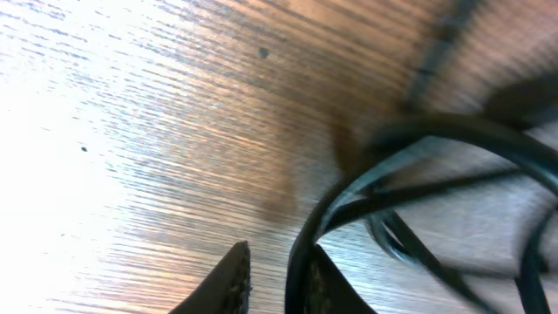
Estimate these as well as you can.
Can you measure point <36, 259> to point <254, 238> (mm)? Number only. 78
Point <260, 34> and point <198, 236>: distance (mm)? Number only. 74
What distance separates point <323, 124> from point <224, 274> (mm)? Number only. 55
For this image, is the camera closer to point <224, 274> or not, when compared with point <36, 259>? Yes
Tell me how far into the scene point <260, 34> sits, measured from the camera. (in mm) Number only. 80
